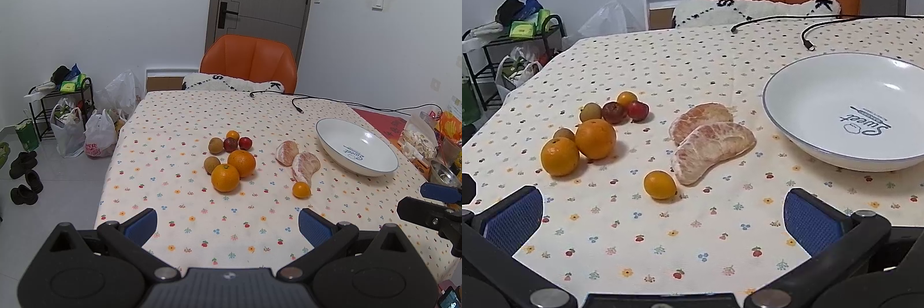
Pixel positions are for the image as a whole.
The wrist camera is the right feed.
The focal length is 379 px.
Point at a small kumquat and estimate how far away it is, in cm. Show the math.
Position in the image: (660, 184)
Endpoints: (648, 173), (672, 197)
Apparent span = √((672 - 648)² + (197 - 173)²) = 34 px
Real span ≈ 2.8 cm
Distance from the camera = focal length × real span / apparent span = 379 × 2.8 / 34 = 31.2 cm
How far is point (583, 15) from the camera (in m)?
2.07
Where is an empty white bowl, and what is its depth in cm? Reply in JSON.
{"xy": [863, 112], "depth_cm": 36.2}
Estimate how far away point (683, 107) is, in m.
0.45
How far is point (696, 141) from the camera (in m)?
0.35
